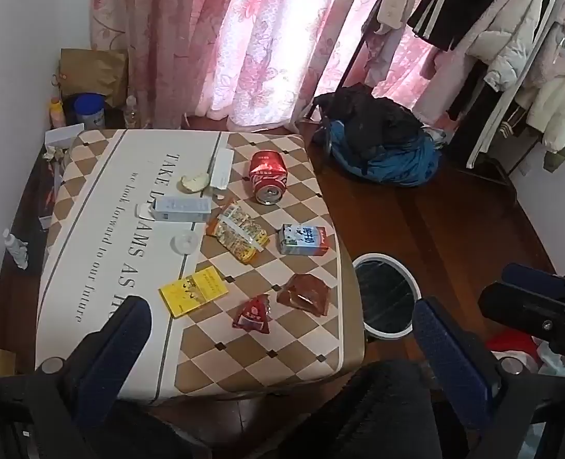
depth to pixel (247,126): 134.6 cm
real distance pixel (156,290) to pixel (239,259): 15.3 cm
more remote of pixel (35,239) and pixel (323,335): Pixel (35,239)
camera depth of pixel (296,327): 51.0 cm
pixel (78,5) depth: 78.8 cm
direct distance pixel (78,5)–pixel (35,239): 88.1 cm
